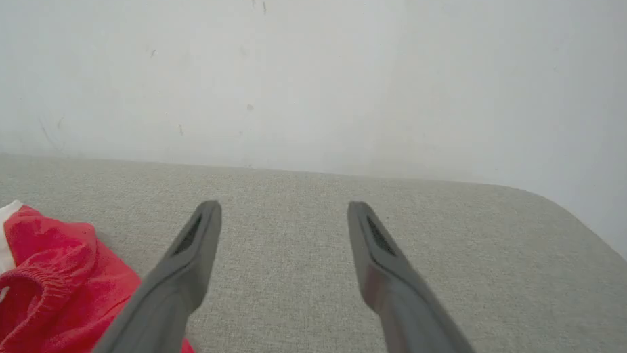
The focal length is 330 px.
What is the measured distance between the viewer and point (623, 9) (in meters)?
0.488

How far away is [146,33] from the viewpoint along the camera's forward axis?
1.681 feet

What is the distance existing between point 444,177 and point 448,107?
0.127 metres

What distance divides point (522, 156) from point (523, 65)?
0.506 feet

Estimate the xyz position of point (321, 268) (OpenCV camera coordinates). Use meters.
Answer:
(0.007, 0.080, 0.288)

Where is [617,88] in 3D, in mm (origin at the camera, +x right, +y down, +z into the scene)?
(470, -136, 538)

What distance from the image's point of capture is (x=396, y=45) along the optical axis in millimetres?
517

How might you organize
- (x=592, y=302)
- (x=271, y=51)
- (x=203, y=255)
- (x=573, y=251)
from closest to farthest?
1. (x=203, y=255)
2. (x=592, y=302)
3. (x=573, y=251)
4. (x=271, y=51)

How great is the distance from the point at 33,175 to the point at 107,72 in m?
0.236

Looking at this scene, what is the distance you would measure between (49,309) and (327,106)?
0.464m

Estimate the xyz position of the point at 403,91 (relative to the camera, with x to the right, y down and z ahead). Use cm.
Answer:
(14.3, -13.5, 54.7)

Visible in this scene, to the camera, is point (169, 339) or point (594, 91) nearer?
point (169, 339)

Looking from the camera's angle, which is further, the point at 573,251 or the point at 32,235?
the point at 573,251

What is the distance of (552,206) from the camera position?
1.421ft

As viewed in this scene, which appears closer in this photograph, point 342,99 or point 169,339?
point 169,339

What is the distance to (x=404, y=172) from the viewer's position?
0.613m

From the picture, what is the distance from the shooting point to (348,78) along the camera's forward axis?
540mm

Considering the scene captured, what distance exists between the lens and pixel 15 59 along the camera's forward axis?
1.745 ft

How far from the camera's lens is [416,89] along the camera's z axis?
54.5 centimetres

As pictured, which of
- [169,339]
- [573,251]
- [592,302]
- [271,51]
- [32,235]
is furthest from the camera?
[271,51]

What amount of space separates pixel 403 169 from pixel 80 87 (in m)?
0.587

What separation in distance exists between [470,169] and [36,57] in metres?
0.772

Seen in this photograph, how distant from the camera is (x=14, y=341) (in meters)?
0.166
